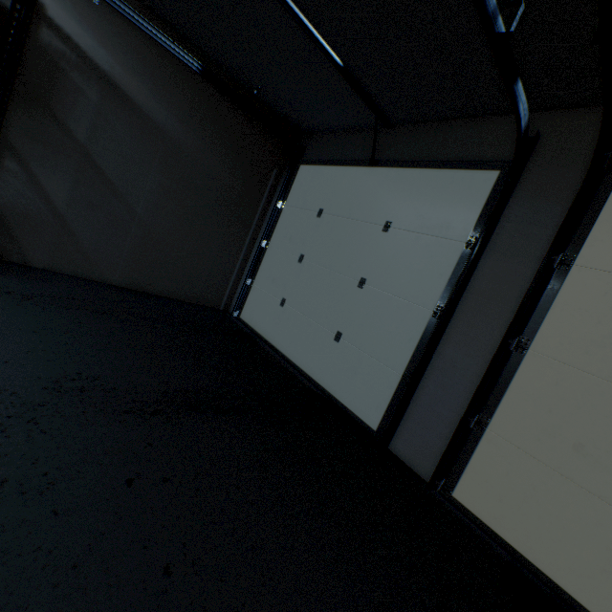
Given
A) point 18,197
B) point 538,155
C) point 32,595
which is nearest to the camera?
point 32,595

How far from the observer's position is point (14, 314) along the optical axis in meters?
1.89

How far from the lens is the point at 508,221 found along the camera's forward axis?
197cm

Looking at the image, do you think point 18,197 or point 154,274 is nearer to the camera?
point 18,197

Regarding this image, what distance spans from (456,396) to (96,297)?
2.98 metres

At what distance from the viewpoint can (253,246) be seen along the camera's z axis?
13.4 feet

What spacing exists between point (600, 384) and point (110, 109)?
13.2 ft

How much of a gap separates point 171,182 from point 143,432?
272cm

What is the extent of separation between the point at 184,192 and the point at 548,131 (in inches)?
125

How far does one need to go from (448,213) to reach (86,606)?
2.59 metres

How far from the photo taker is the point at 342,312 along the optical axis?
2.74 metres

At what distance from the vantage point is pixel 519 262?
6.16ft

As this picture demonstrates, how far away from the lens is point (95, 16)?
2482mm

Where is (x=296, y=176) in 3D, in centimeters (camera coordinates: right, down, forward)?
(-11, -156, 369)

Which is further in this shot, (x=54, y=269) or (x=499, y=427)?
(x=54, y=269)

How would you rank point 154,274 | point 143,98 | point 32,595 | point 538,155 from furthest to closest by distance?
point 154,274 → point 143,98 → point 538,155 → point 32,595

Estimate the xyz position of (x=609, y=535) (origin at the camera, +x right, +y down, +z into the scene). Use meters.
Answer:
(1.37, 1.04, 1.38)

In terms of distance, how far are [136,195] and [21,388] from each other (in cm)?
233

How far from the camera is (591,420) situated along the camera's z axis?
1500 mm

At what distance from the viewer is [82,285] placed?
112 inches

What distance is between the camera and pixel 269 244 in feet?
12.5

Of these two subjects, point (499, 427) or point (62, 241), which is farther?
point (62, 241)

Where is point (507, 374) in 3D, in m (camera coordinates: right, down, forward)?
(1.17, 0.40, 1.78)
